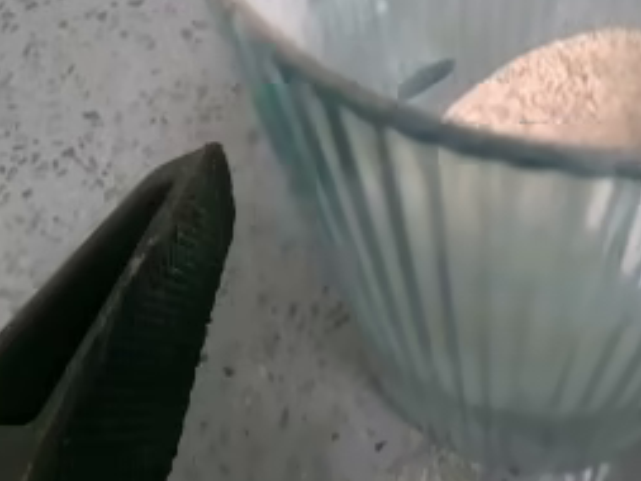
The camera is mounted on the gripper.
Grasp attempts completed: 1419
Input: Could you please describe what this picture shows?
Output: A black gripper finger is beside a clear ribbed cup holding something light tan on a speckled grey surface.
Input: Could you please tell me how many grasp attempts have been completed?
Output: 1419 grasp attempts have been completed.
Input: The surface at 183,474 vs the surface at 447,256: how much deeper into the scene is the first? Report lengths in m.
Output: 0.087
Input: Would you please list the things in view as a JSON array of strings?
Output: ["clear ribbed cup", "light tan contents in the cup", "black gripper finger", "speckled grey surface"]
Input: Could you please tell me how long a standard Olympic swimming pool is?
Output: A standard Olympic swimming pool is 50 metres long.
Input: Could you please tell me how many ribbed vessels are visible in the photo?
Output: There is one ribbed vessel visible.
